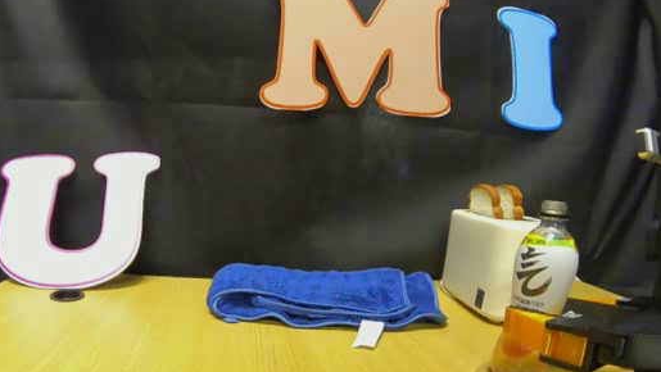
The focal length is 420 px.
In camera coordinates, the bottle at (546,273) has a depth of 0.31 m.
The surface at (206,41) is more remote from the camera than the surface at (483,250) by 0.10 m.
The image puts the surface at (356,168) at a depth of 0.73 m.
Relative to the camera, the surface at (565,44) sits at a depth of 0.76 m.
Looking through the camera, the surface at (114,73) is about 0.65 m away.
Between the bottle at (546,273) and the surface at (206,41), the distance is 0.66 m.
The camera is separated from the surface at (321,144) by 0.71 m.
